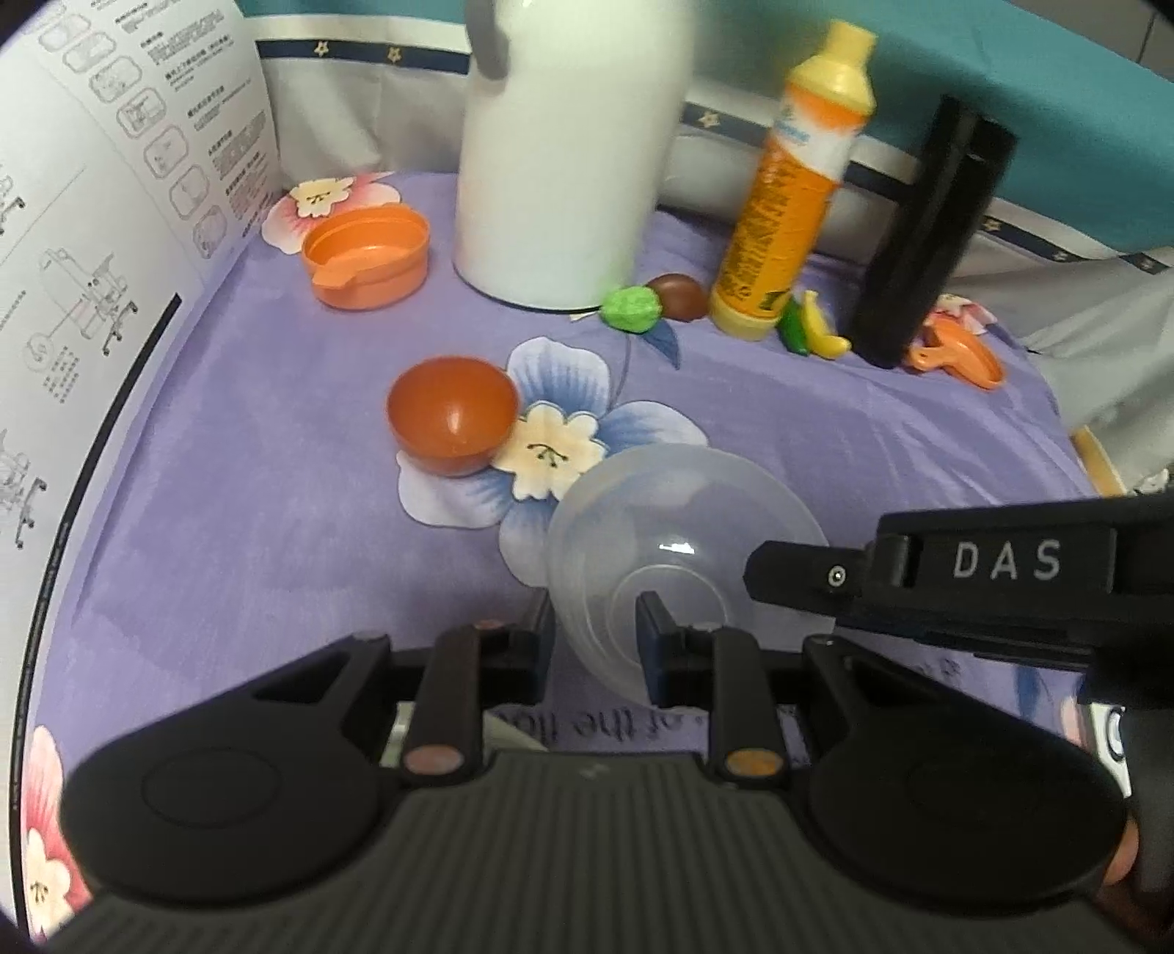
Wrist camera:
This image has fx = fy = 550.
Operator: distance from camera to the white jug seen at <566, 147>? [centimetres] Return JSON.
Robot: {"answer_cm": 27.5}
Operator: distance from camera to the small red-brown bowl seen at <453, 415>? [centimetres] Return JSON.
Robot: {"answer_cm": 27.4}
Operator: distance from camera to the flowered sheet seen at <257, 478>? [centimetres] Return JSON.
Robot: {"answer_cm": 24.5}
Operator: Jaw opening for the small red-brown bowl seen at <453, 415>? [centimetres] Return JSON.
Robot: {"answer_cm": 6.3}
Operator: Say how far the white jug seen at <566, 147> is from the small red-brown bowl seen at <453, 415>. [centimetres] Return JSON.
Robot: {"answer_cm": 16.7}
